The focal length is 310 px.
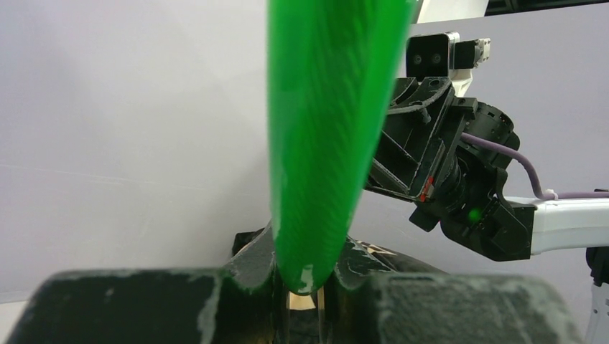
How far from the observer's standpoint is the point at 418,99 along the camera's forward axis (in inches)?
9.34

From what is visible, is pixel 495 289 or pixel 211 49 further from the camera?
pixel 211 49

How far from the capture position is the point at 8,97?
500 mm

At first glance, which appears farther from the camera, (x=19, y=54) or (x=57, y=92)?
(x=57, y=92)

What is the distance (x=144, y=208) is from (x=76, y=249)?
0.144m

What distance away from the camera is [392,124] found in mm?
222

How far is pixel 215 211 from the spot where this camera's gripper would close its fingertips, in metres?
0.725

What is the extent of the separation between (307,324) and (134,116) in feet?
1.788

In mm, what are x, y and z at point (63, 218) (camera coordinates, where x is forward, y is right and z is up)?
(589, -472, -88)

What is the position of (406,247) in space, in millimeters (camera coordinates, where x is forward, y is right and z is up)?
(953, 300, -229)

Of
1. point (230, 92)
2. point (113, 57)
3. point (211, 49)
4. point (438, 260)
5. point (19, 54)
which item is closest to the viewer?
point (19, 54)

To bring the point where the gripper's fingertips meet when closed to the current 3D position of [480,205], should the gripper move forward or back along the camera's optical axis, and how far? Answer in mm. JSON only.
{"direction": "forward", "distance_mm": 158}

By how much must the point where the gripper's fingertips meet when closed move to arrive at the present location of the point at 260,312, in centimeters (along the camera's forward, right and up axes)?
(-9.7, -0.6, -0.5)

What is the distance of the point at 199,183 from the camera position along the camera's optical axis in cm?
77.4

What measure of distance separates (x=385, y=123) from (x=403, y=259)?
1.931 ft

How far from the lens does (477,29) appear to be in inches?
36.08

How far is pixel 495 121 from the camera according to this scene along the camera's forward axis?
0.975ft

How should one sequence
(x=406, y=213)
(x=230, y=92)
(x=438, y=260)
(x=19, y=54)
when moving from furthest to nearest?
1. (x=406, y=213)
2. (x=438, y=260)
3. (x=230, y=92)
4. (x=19, y=54)

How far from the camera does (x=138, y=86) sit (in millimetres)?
631

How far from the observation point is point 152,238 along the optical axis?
2.368 ft

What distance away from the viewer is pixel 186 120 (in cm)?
71.7

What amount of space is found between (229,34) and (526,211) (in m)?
0.703

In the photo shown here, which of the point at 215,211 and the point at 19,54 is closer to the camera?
the point at 19,54

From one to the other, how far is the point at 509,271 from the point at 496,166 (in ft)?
2.016

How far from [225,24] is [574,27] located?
33.68 inches

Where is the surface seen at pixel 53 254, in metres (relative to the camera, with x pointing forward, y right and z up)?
(0.590, -0.492, -0.157)

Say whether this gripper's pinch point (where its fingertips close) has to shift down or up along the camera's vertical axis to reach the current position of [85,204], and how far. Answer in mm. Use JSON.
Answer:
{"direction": "down", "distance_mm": 44}
